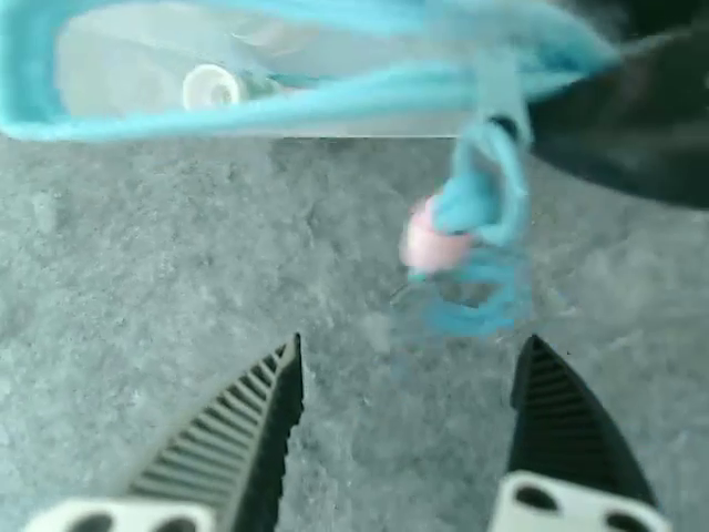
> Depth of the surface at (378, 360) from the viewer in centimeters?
22.6
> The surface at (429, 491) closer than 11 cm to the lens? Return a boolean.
False
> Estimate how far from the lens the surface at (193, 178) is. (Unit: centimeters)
26.8
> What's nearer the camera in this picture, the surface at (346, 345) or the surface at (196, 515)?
surface at (196, 515)
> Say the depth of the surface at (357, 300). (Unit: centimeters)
23.5
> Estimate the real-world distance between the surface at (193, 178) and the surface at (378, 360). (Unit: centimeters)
13.9
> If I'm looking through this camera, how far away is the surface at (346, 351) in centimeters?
23.0
